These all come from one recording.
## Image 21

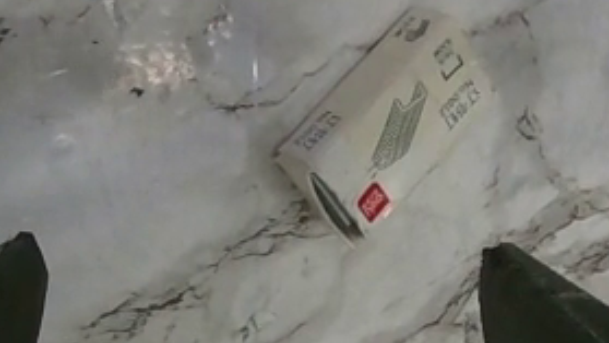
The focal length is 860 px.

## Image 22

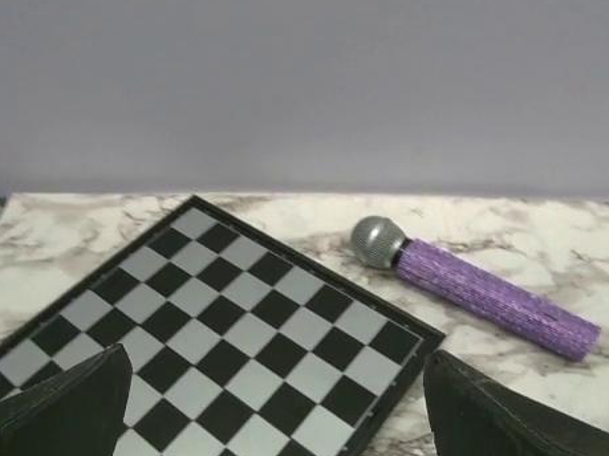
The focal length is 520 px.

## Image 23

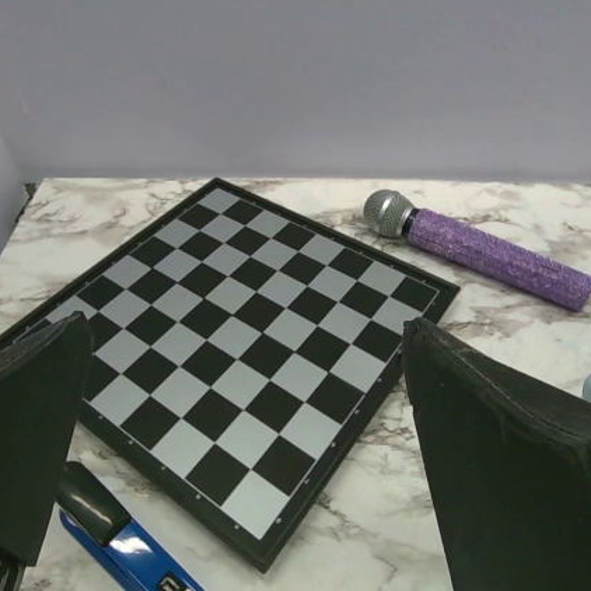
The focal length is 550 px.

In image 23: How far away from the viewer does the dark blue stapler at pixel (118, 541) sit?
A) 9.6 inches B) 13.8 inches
B) 13.8 inches
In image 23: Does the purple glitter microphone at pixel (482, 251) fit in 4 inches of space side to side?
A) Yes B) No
A) Yes
